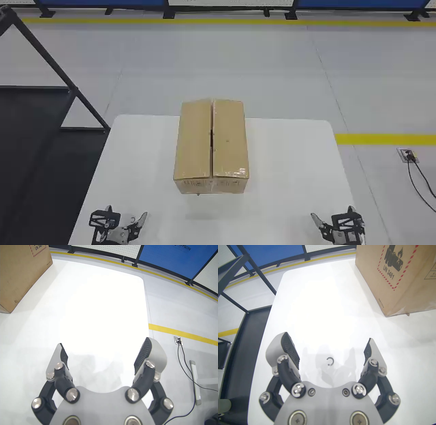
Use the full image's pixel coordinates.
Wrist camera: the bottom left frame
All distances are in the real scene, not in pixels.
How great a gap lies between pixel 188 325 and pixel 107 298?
169.0 cm

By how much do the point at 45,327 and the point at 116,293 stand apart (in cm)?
26.2

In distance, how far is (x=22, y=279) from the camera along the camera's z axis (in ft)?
0.719

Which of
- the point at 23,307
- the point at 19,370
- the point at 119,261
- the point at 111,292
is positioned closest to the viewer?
the point at 19,370

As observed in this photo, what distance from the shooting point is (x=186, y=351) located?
1.061m

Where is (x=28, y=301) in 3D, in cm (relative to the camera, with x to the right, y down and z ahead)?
(-24.1, -9.6, 23.5)

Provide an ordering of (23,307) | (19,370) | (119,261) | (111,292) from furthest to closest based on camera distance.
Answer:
(119,261), (111,292), (23,307), (19,370)

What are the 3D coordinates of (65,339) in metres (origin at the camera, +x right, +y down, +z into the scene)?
(-0.105, 0.015, 0.204)

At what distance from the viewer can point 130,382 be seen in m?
0.186

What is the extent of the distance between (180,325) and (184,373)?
2.474 feet

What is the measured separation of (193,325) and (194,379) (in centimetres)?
96.7

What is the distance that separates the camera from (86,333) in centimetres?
21.9

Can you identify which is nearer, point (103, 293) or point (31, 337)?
point (31, 337)

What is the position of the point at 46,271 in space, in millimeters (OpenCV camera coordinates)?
(-246, -248, 306)

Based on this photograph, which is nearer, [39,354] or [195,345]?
[39,354]

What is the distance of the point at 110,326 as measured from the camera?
246 mm

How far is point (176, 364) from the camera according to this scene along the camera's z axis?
36.87 inches

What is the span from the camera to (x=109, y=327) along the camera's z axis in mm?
242

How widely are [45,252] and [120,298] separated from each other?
1.089 feet

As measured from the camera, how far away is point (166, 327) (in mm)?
1188

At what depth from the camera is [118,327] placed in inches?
9.78

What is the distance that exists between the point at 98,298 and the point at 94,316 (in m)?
0.083

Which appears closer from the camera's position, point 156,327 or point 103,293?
point 103,293
